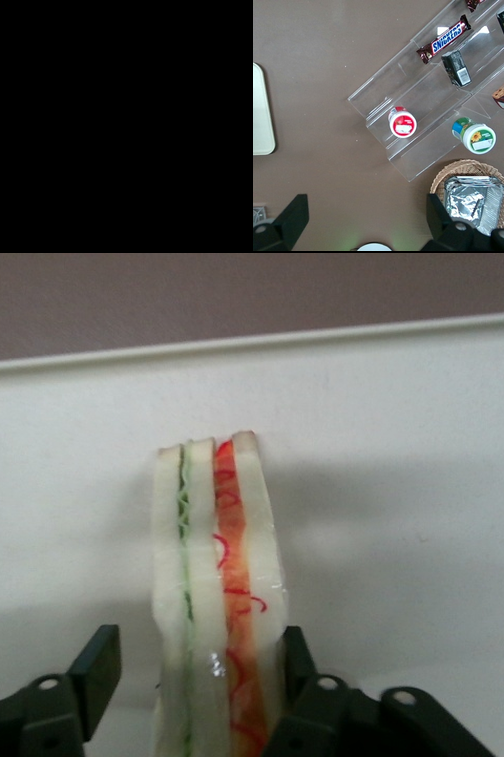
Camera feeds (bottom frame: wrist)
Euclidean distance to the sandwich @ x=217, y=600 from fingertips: 3.3 centimetres
